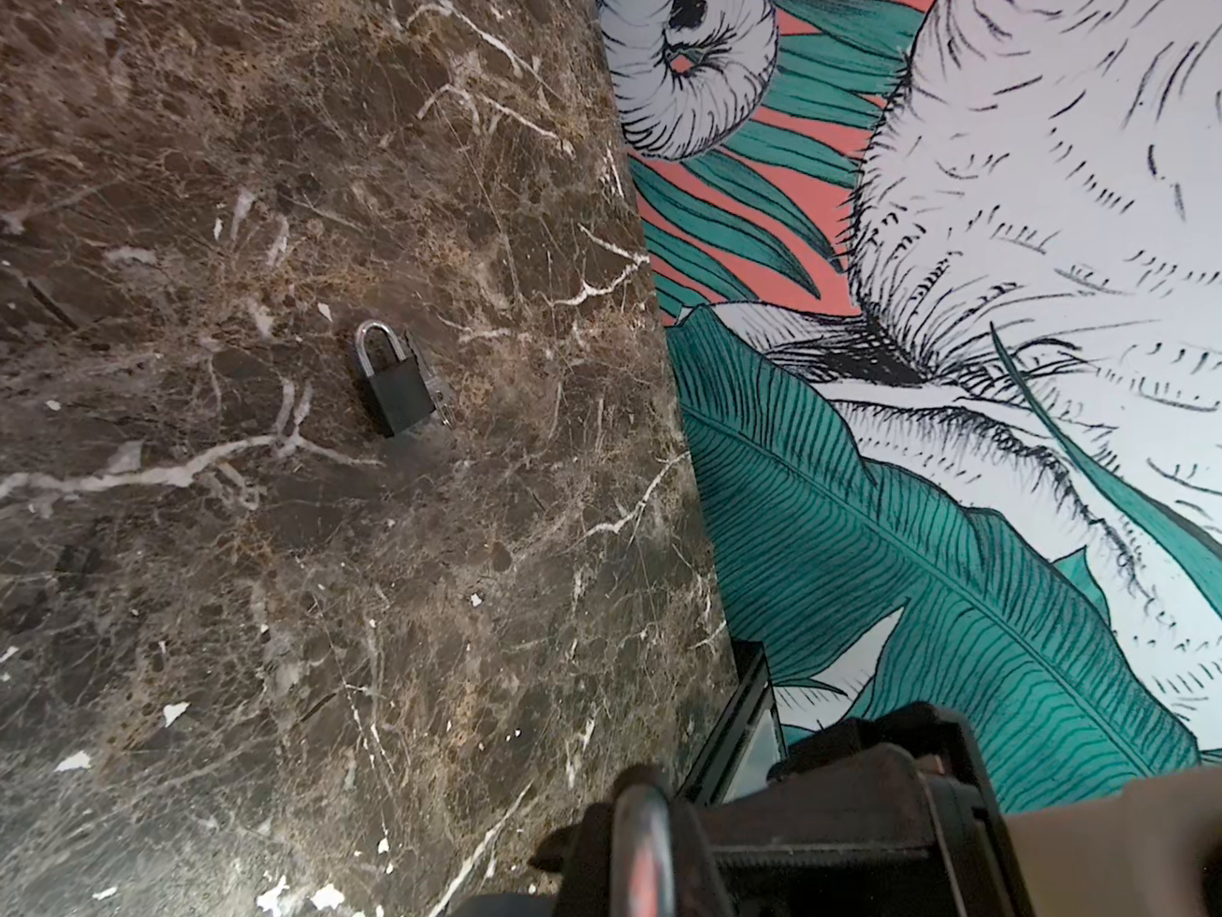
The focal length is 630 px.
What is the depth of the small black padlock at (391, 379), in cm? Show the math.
True size ≈ 5.4 cm
Endpoints: (368, 320), (410, 427)
Size in pixels = sqrt((410 - 368)^2 + (427 - 320)^2) = 115 px
Depth = focal length * true size / size in pixels = 630 * 5.4 / 115 = 29.6 cm
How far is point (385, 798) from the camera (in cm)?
28.7
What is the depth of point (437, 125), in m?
0.37
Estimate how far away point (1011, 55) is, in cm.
49.3
